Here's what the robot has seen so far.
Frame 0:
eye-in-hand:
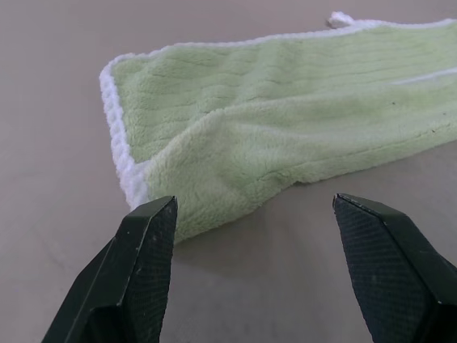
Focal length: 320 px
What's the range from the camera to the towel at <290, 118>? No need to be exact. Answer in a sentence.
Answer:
The towel at <290, 118> is at a depth of 19 cm.
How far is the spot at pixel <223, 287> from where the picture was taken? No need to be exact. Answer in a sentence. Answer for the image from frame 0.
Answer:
The spot at pixel <223, 287> lies at roughly 13 cm from the camera.
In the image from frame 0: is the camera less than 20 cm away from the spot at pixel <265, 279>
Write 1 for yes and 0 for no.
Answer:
1
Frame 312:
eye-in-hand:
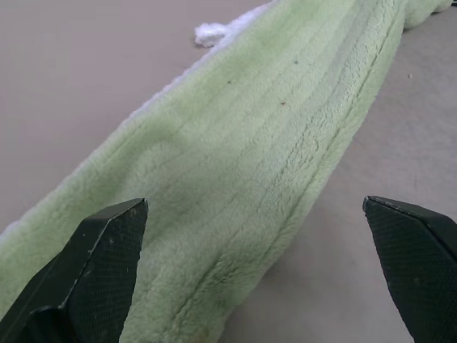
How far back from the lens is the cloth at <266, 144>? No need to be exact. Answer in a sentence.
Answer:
The distance between the camera and the cloth at <266, 144> comes out to 15 cm.
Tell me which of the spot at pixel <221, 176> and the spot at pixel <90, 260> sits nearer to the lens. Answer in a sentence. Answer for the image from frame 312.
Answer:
Of the two, the spot at pixel <221, 176> and the spot at pixel <90, 260>, the one nearest the camera is the spot at pixel <90, 260>.
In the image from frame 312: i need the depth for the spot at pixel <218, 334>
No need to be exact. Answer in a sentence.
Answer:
The range from the camera to the spot at pixel <218, 334> is 11 cm.
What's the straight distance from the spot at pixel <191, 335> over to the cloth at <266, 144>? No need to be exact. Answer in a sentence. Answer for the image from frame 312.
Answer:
Between the spot at pixel <191, 335> and the cloth at <266, 144>, the distance is 9 cm.
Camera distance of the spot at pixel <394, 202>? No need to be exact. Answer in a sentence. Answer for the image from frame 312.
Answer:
The camera depth at the spot at pixel <394, 202> is 9 cm.
